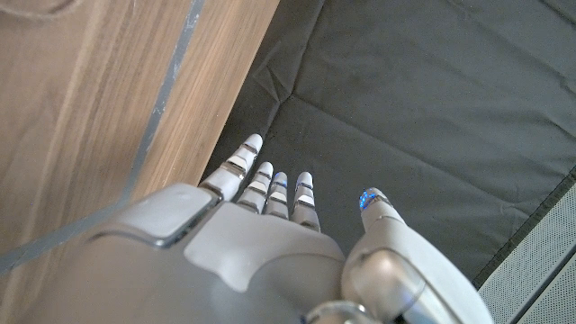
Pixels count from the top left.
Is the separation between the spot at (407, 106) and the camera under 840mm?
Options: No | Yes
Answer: Yes
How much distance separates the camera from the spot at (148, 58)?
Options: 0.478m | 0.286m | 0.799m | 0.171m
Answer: 0.171m
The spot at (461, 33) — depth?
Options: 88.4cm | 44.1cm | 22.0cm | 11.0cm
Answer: 44.1cm
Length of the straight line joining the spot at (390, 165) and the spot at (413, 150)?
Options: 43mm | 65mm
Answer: 65mm
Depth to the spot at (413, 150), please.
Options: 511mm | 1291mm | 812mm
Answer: 511mm
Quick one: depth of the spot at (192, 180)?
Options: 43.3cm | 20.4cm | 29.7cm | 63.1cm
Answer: 43.3cm
